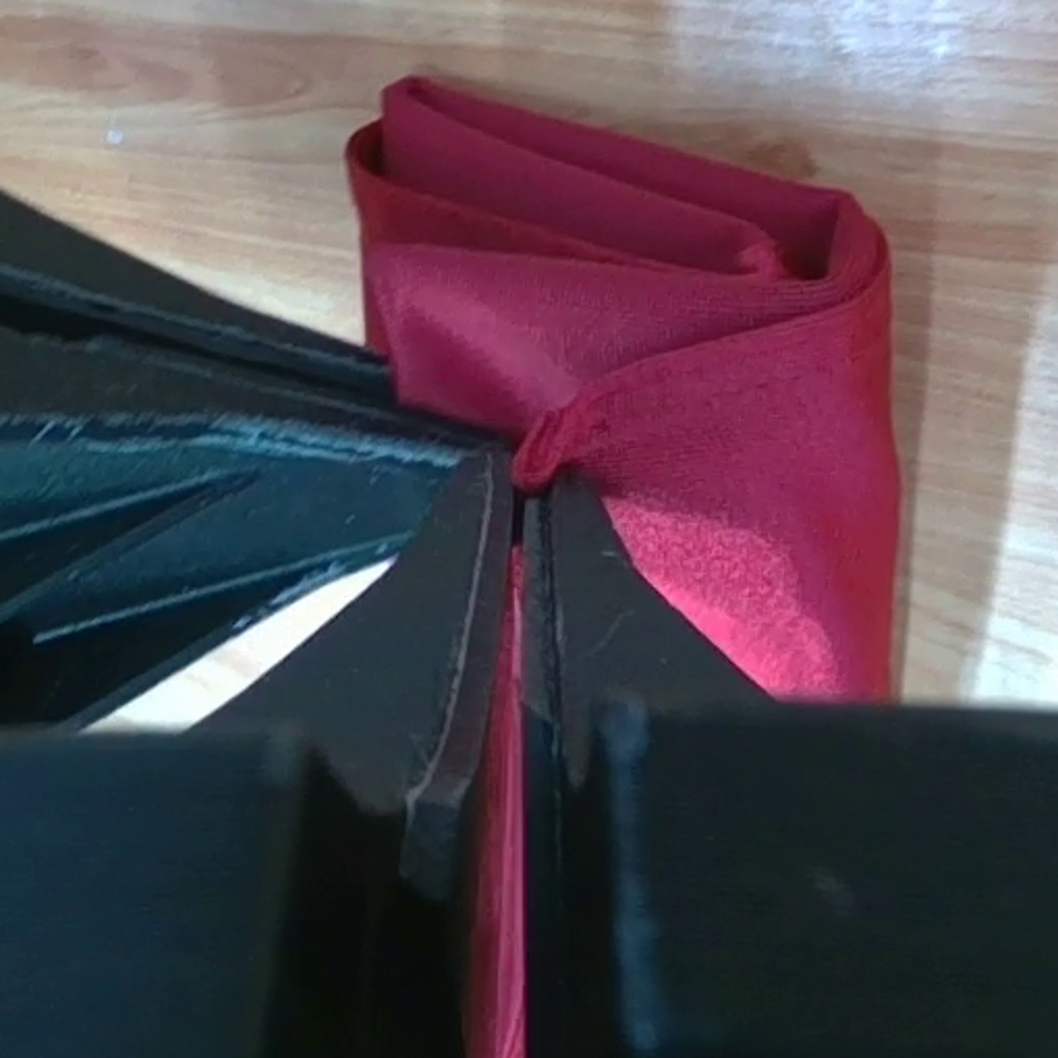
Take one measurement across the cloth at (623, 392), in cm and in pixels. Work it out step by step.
Actual size ≈ 6.7 cm
Opposite edges: (367, 323), (897, 467)
Size in pixels = √((897 - 367)² + (467 - 323)²) = 549 px
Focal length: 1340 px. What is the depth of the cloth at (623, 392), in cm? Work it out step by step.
Depth = focal length · actual size / size in pixels = 1340 · 6.7 / 549 = 16.4 cm
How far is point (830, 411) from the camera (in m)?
0.15
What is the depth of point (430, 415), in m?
0.17
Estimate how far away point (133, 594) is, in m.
0.17
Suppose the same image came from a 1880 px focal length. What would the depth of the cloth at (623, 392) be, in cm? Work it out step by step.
Depth = focal length · actual size / size in pixels = 1880 · 6.7 / 549 = 22.9 cm
